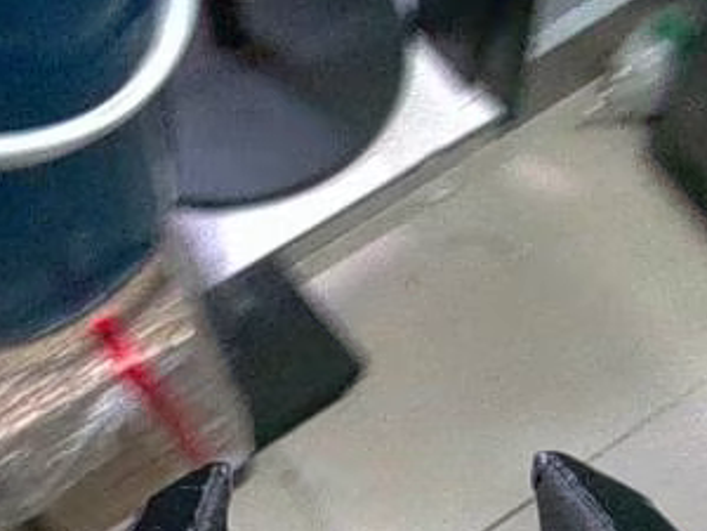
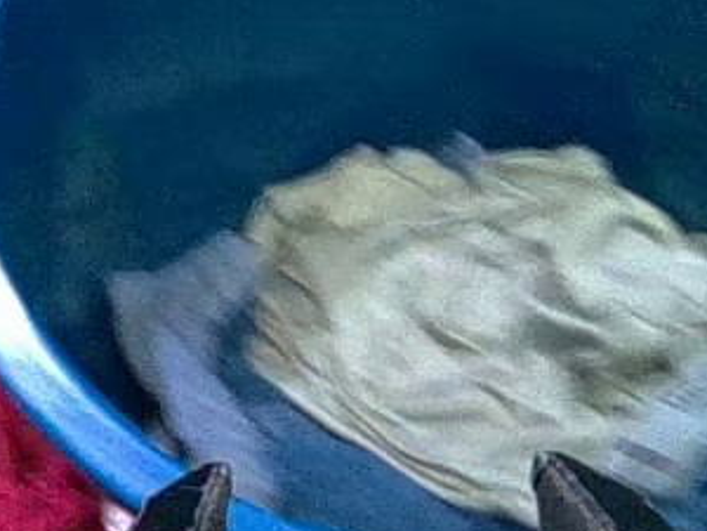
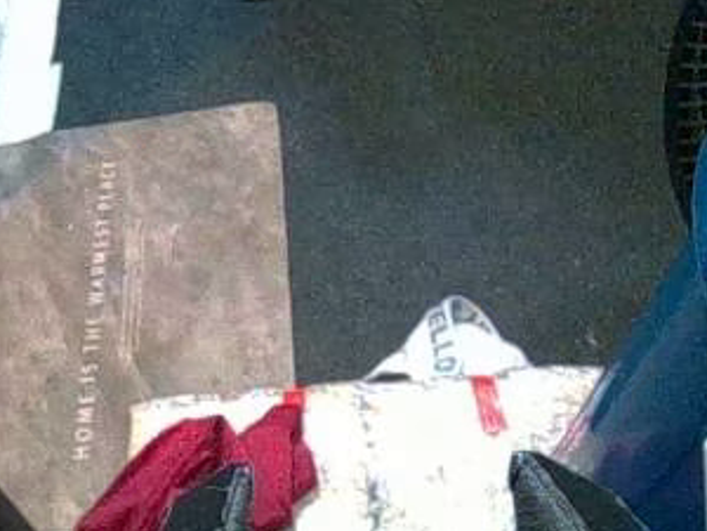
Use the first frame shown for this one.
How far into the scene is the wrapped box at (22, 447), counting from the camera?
52.5 centimeters

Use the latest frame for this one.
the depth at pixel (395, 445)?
61.3 centimeters

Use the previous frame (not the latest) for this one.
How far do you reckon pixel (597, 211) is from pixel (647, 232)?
2.0 centimeters

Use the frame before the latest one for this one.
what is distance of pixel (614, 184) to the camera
39.9 centimeters

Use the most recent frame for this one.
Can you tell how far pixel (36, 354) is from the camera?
96.6 centimeters

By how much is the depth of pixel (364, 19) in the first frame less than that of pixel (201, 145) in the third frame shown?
22.4 centimeters

